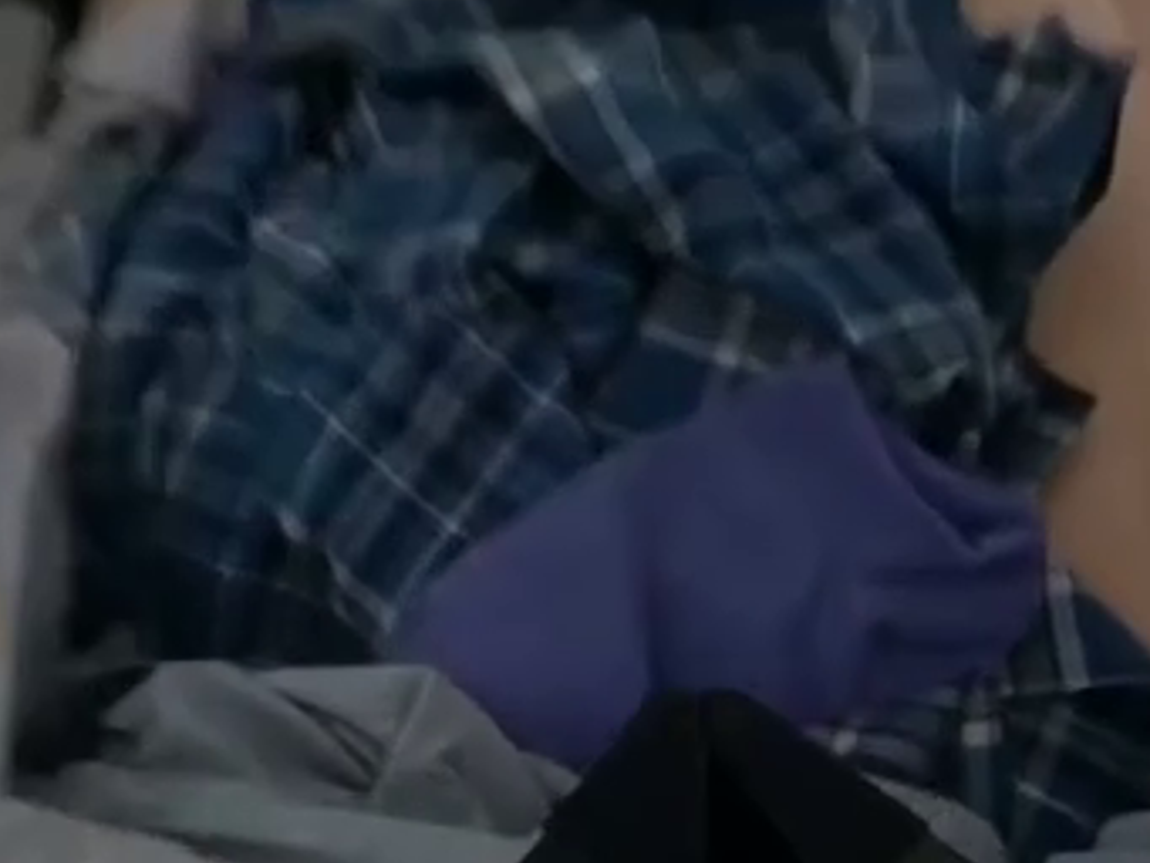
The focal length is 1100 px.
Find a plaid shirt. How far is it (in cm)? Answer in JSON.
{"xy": [575, 187], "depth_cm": 27.3}
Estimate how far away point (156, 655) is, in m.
0.300
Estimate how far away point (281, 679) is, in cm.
23.9
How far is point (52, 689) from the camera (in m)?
0.243
